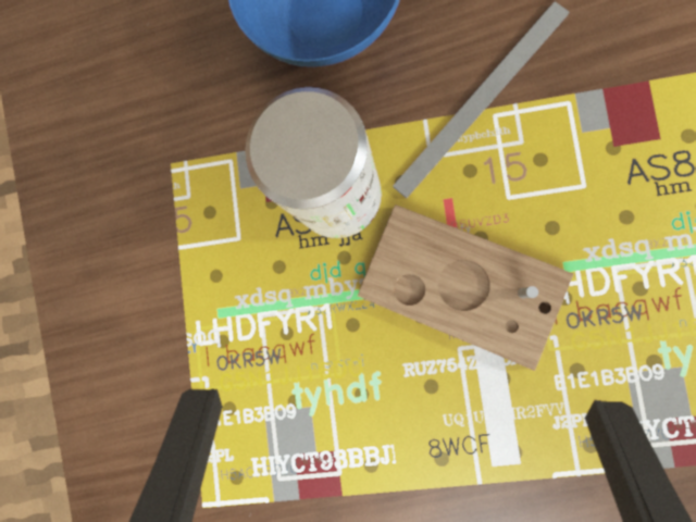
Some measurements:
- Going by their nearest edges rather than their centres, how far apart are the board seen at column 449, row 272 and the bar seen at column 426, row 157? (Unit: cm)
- about 0.9 cm
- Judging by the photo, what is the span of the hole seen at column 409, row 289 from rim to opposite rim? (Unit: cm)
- about 2.3 cm
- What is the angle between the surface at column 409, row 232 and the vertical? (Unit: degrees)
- about 90°
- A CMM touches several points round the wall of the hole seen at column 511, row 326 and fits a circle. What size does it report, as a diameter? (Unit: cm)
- about 0.9 cm
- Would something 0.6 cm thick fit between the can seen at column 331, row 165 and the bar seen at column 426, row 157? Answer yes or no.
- yes
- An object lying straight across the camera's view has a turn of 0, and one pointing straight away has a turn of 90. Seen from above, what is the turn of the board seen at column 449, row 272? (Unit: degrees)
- about 23°
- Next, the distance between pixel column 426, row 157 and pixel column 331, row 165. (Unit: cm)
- about 13.4 cm
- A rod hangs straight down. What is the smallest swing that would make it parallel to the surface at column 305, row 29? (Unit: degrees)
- about 90°
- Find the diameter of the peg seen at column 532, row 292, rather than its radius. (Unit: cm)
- about 0.7 cm
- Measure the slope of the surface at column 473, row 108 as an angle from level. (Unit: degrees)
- about 1°
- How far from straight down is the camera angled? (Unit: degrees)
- about 9°
